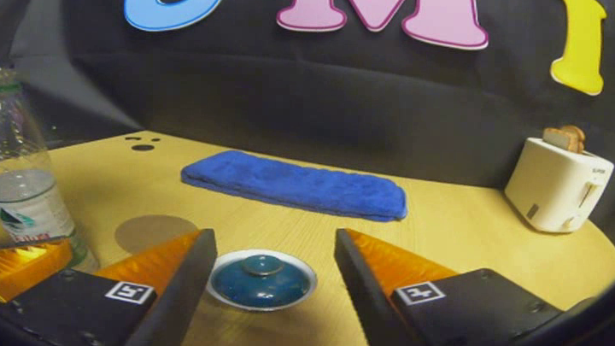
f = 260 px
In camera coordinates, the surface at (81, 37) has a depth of 357 mm.
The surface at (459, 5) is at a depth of 298 mm.
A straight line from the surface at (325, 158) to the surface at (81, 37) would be 730 mm long.
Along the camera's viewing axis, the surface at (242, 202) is 365 mm out.
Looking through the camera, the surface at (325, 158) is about 543 mm away.
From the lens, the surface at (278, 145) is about 551 mm away.
